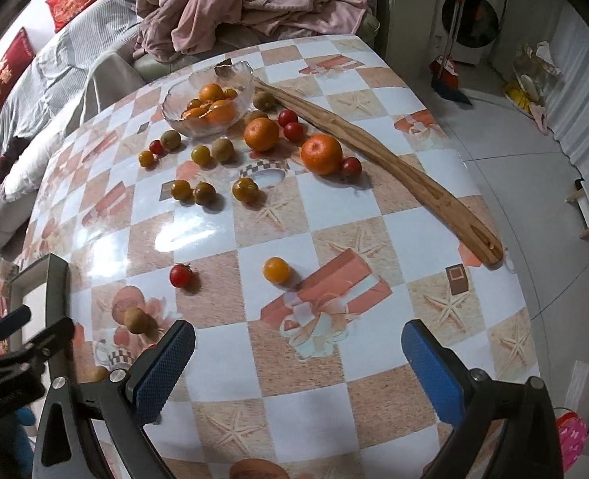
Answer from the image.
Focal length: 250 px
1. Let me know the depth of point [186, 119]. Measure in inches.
approximately 8.9 inches
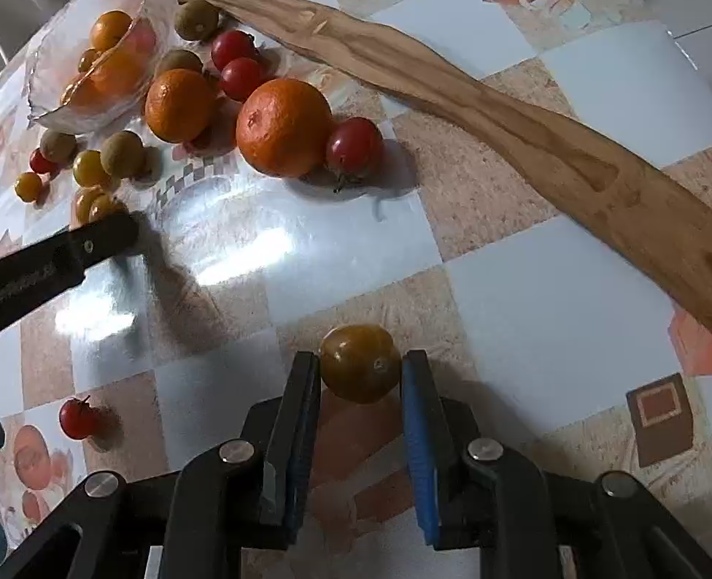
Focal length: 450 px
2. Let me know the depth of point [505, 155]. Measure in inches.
approximately 5.4 inches
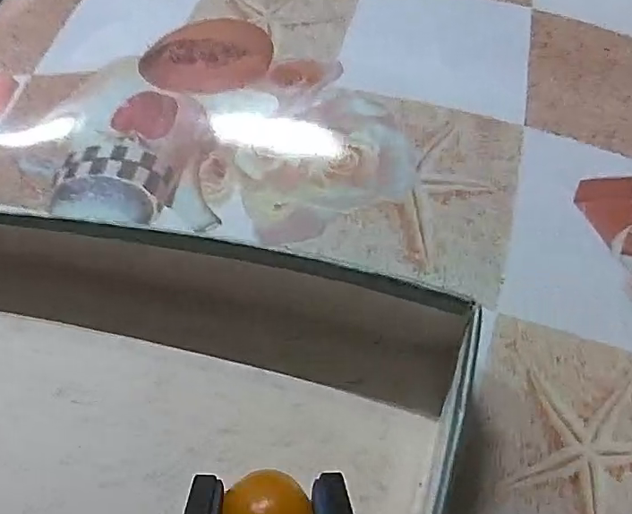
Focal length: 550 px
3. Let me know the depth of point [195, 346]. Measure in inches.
approximately 5.9 inches
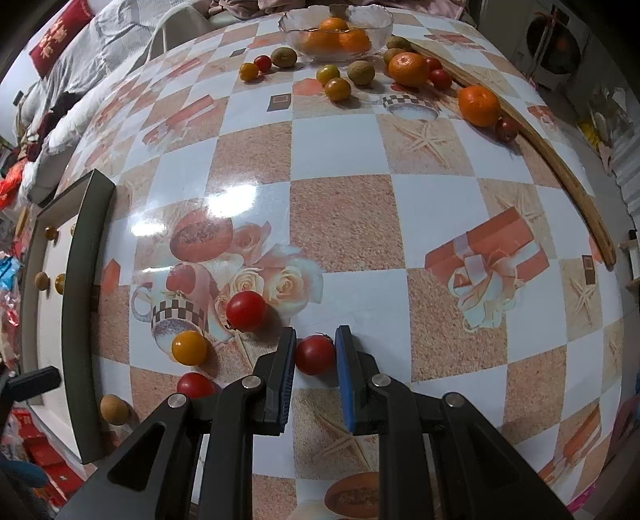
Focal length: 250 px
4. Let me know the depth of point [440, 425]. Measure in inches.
approximately 2.4 inches
